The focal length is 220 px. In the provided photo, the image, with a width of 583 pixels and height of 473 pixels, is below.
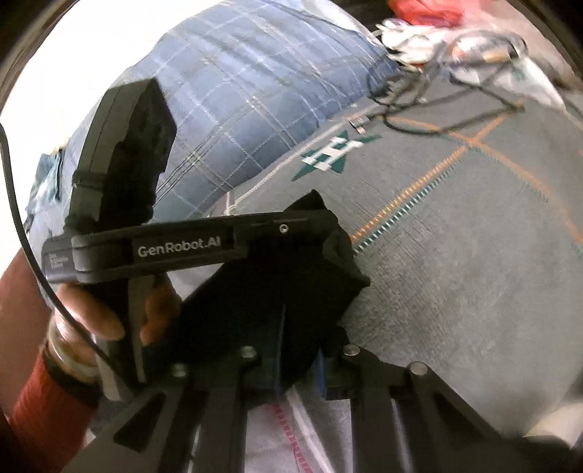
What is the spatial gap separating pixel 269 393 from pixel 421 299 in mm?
88

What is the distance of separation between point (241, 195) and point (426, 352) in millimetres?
309

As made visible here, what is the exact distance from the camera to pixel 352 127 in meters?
0.255

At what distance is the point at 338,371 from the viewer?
78mm

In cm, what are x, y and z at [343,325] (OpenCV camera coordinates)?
(2.7, 4.3, 12.2)

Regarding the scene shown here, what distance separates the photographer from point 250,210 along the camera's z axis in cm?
26.2

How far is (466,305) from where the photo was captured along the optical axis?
88 mm

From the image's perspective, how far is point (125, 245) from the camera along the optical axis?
0.197 ft

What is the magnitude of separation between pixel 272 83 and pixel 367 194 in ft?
1.125

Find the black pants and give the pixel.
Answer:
(276, 287)

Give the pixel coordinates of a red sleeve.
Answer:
[39, 396]

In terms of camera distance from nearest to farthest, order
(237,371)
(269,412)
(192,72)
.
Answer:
(237,371) < (269,412) < (192,72)

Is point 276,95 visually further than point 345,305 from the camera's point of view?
Yes

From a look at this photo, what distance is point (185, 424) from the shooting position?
5.1 centimetres

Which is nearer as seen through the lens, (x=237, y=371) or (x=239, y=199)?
(x=237, y=371)

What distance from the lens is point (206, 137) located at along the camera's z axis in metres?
0.365

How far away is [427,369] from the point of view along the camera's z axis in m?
0.068

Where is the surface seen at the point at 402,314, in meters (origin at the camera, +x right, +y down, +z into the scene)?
(0.056, 0.034, 0.106)

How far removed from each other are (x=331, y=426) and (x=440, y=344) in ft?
0.236
